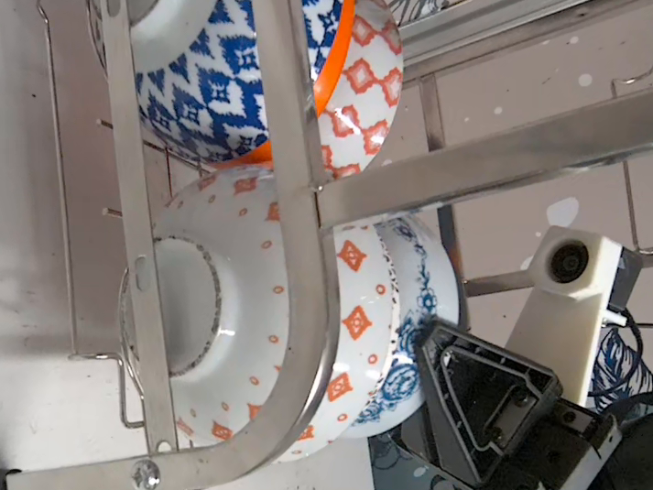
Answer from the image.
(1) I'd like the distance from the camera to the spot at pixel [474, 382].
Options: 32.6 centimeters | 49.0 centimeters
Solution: 32.6 centimeters
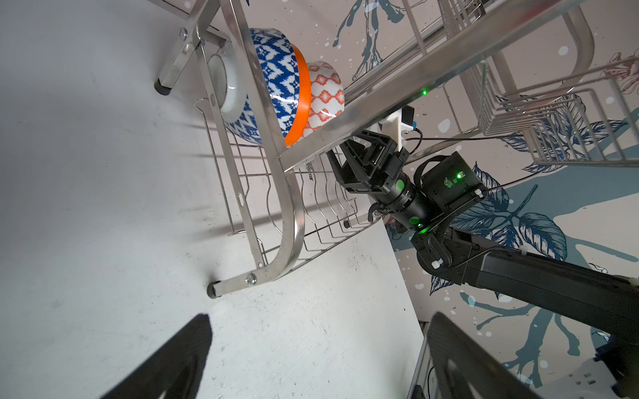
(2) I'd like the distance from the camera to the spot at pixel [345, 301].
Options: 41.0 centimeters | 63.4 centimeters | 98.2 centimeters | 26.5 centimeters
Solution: 41.0 centimeters
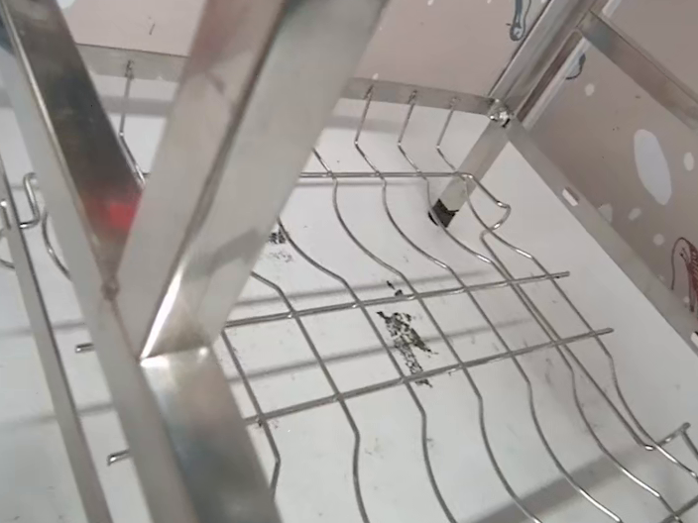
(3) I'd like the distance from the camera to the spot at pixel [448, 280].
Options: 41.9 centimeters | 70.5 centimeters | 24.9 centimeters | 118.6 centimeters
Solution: 41.9 centimeters
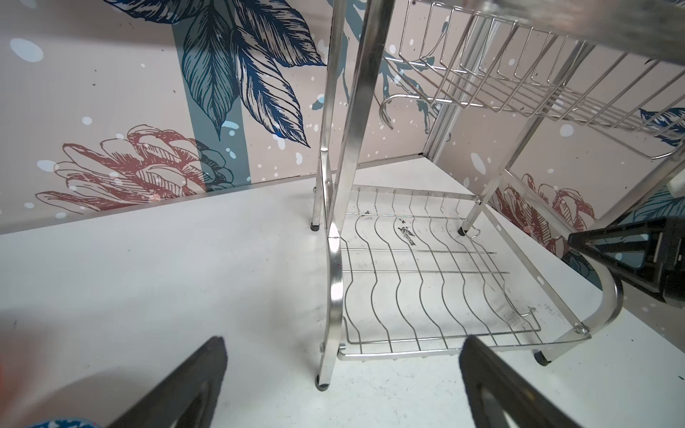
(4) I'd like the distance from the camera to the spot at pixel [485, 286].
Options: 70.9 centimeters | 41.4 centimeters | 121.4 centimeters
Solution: 41.4 centimeters
